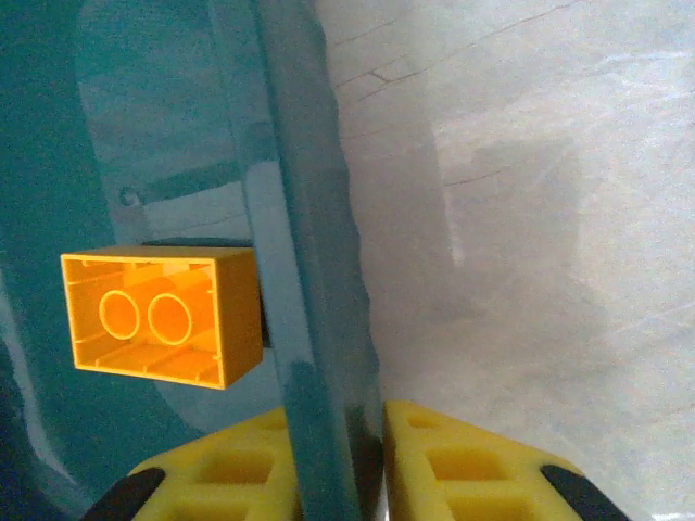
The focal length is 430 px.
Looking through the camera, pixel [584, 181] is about 3.7 in away.
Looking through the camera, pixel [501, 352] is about 4.1 in away.
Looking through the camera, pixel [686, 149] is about 3.4 in away.
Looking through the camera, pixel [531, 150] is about 3.8 in away.
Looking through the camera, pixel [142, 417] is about 5.5 in away.
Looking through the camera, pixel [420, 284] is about 4.3 in away.
